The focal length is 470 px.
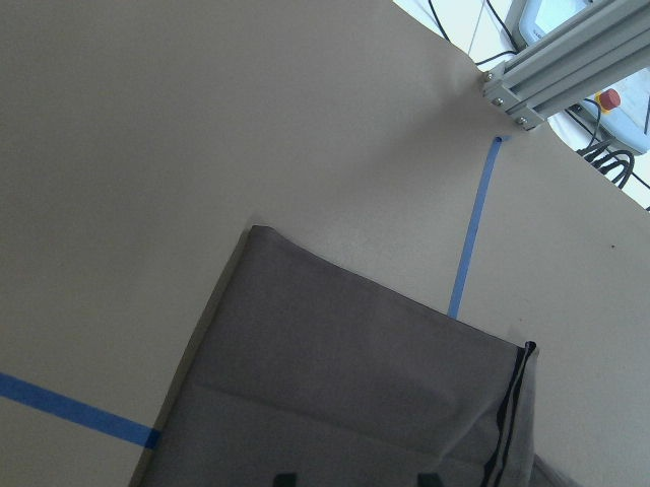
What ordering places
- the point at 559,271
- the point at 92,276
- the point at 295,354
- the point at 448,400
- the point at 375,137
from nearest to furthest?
the point at 92,276
the point at 295,354
the point at 448,400
the point at 375,137
the point at 559,271

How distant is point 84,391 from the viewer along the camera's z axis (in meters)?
0.251

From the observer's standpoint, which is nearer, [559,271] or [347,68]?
[347,68]

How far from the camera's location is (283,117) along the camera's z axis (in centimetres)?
34.9

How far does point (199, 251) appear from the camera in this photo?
0.298 meters

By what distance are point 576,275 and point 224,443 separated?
14.68 inches

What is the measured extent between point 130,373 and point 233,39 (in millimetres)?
240

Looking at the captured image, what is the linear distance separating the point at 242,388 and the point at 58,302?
0.114 m

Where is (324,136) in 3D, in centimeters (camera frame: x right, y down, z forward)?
(-0.1, -8.4, 36.2)

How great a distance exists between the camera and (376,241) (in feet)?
1.191

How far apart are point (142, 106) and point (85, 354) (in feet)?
0.511

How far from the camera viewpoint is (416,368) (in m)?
0.355

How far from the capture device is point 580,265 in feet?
1.558

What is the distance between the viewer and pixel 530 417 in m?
0.396

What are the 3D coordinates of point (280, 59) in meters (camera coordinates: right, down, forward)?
(-0.034, -0.142, 0.359)

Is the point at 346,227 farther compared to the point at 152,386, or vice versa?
the point at 346,227

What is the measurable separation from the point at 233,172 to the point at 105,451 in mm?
182

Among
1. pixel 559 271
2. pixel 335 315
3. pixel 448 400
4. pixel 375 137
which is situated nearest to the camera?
pixel 335 315

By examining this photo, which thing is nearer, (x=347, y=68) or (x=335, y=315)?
(x=335, y=315)

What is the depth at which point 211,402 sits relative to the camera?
0.914 ft

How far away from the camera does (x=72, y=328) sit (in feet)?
0.837

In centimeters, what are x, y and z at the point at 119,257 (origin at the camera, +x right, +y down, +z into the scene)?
(-12.0, 0.6, 27.5)

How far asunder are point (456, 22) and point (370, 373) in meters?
0.512
